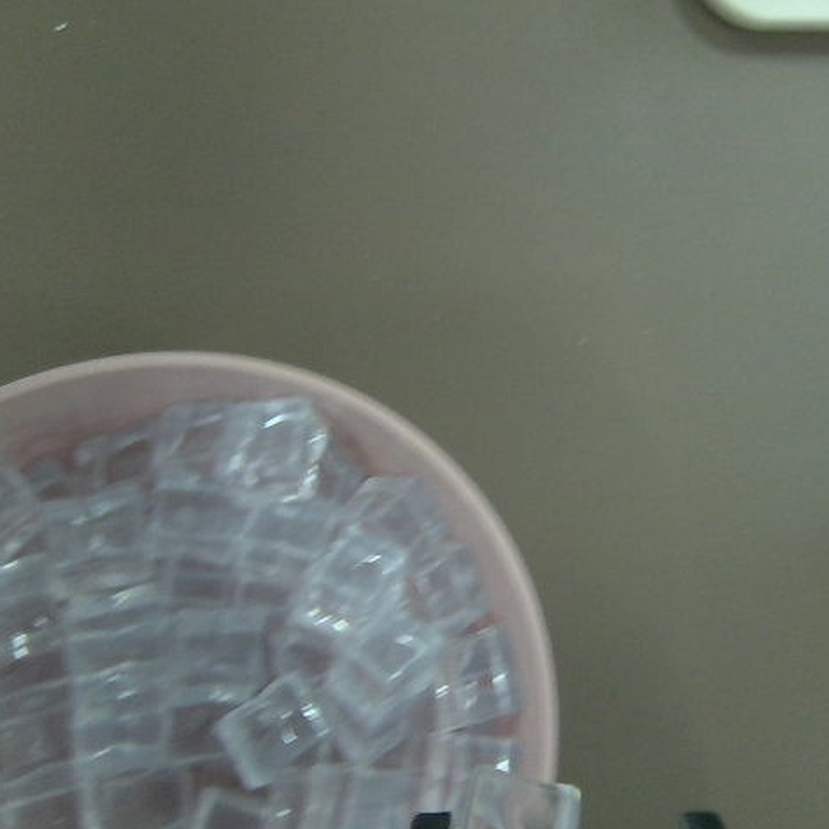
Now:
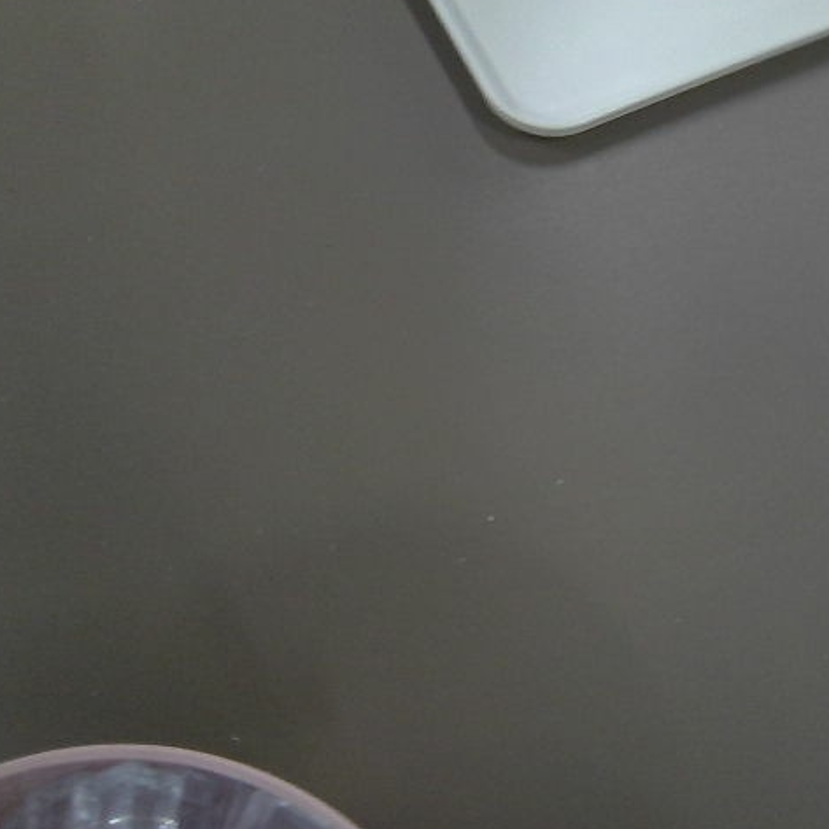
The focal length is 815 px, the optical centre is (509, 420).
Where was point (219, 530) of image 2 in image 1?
[389, 244]
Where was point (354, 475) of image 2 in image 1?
[522, 239]
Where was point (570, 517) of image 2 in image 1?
[698, 342]
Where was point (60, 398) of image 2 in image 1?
[262, 67]
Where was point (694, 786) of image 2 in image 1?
[745, 596]
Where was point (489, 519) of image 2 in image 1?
[630, 320]
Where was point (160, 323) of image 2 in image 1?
[373, 32]
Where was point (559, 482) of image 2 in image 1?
[697, 309]
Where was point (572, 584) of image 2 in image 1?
[686, 399]
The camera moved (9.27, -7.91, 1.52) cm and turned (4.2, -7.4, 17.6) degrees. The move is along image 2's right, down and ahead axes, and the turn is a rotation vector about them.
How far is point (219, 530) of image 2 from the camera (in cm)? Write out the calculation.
Same point in image 1: (389, 244)
Lens distortion: small
Without the rotation = (389, 244) rotated by (-4.2, 7.4, -17.6) degrees = (457, 334)
Parallax in x = 457 - 219 = 238 px
Pixels from centre = 457 - 509 = -52 px
Depth = (focal length * move right - pixels from centre * move ahead) / parallax = (815 * 9.27 - (-52) * 1.52) / 238 = (7555.05 - (-79.04)) / 238 = 7634.09 / 238 = 32.1 cm
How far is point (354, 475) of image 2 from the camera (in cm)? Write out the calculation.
Same point in image 1: (522, 239)
Lens distortion: small
Without the rotation = (522, 239) rotated by (-4.2, 7.4, -17.6) degrees = (579, 288)
Parallax in x = 579 - 354 = 225 px
Pixels from centre = 579 - 509 = 70 px
Depth = (focal length * move right - pixels from centre * move ahead) / parallax = (815 * 9.27 - 70 * 1.52) / 225 = (7555.05 - 106.4) / 225 = 7448.65 / 225 = 33.1 cm
